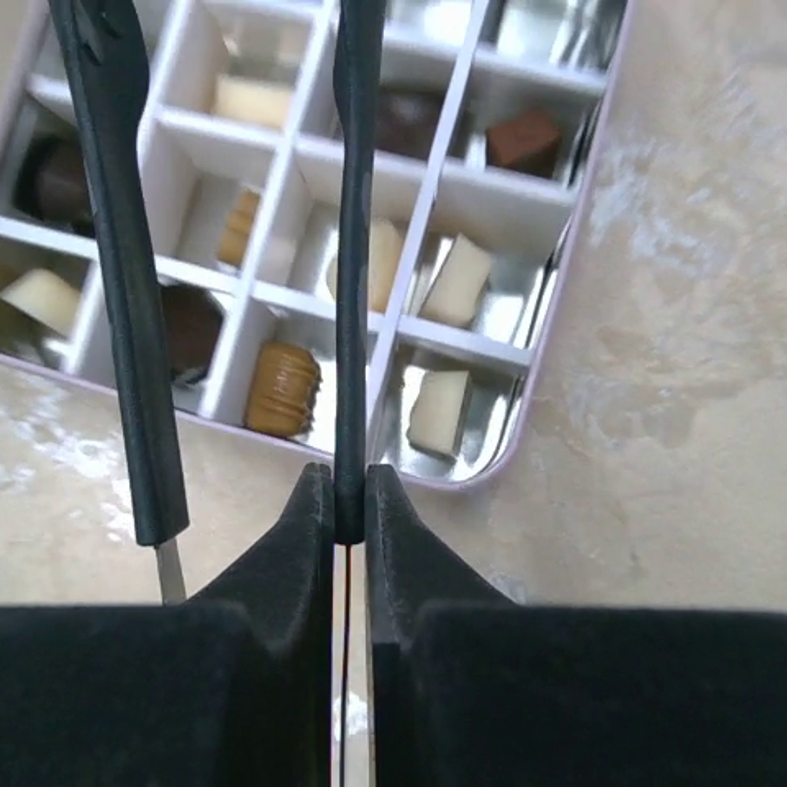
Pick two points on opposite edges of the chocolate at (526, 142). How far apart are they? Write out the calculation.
Real size ~ 2.3 cm
Opposite edges: (486, 142), (561, 142)
Apparent size = 561 - 486 = 75 px
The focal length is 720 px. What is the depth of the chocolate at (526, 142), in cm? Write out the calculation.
Depth = focal length * real size / apparent size = 720 * 2.3 / 75 = 22.1 cm
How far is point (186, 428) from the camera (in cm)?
26.7
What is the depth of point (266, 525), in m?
0.261
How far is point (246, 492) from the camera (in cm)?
26.3
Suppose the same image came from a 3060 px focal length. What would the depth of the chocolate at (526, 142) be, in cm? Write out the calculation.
Depth = focal length * real size / apparent size = 3060 * 2.3 / 75 = 93.8 cm
